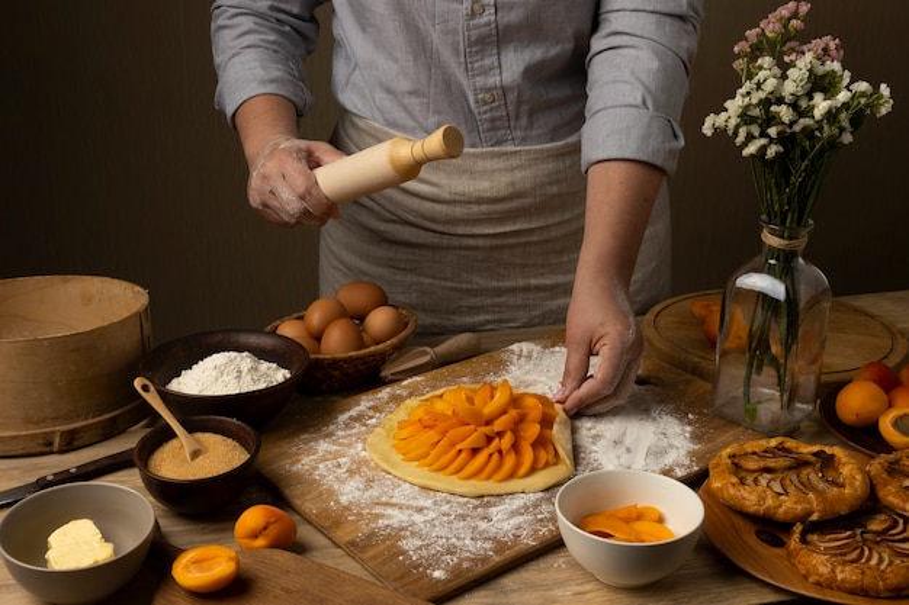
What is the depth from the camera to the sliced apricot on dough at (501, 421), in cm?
142.2
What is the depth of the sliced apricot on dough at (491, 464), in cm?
138.1
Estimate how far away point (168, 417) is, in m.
1.339
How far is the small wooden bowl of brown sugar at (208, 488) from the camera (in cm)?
131.4
